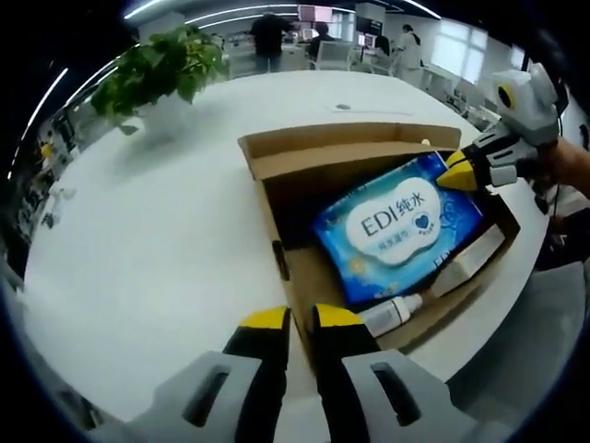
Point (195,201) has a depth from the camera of 26.7 centimetres.
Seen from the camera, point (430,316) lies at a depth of 11.9 centimetres.
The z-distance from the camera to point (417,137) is 29.6 centimetres.
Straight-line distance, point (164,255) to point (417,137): 45.8 centimetres.
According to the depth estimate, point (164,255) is 21.4 centimetres from the camera.
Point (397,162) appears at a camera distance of 19.5 centimetres.
